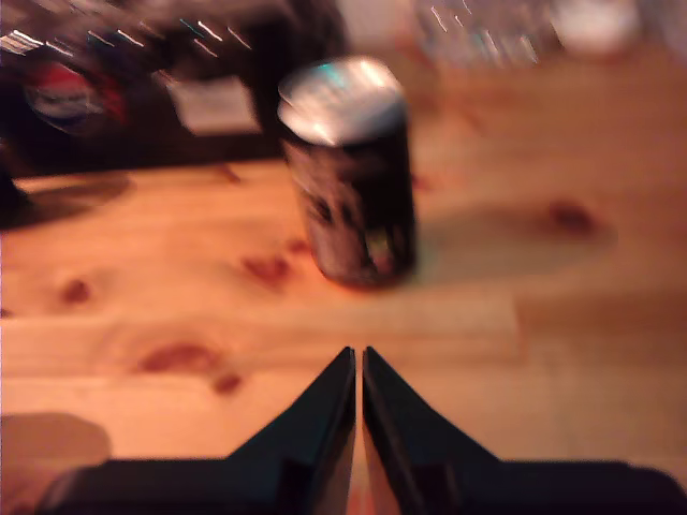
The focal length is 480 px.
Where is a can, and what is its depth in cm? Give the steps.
Location: (341, 107)
Endpoints: (293, 178), (408, 167)
Size in the image = sqrt((408 - 293)^2 + (178 - 167)^2) = 116 px
Physical size ≈ 5.8 cm
Distance = focal length * physical size / size in the image = 480 * 5.8 / 116 = 24.0 cm
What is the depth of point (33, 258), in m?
0.36
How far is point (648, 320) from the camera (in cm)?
24.6
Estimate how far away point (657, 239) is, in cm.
29.0
